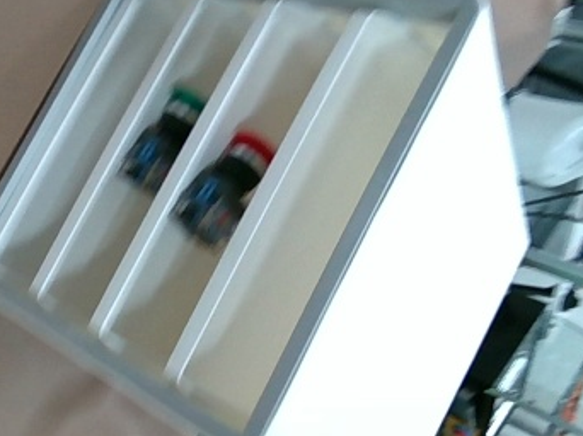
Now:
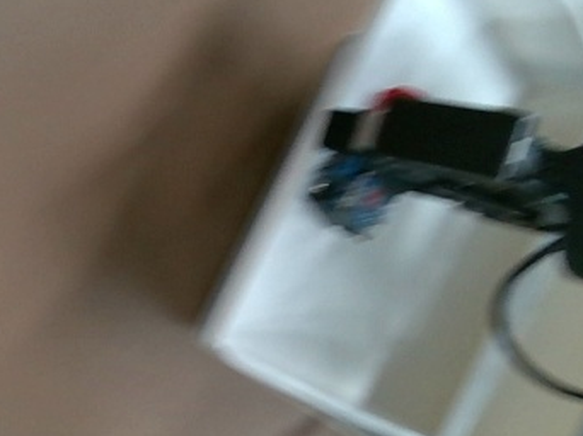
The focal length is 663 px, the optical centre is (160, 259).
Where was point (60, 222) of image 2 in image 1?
out of view
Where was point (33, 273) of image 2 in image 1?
out of view
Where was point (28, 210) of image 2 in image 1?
out of view
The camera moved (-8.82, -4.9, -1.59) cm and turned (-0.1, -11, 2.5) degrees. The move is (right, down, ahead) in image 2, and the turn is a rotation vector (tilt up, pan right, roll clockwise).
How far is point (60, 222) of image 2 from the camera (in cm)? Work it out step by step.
Same point in image 1: out of view, so can't triangulate
Estimated depth: about 43.9 cm
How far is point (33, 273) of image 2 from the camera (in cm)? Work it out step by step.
Same point in image 1: out of view, so can't triangulate
Estimated depth: about 43.9 cm
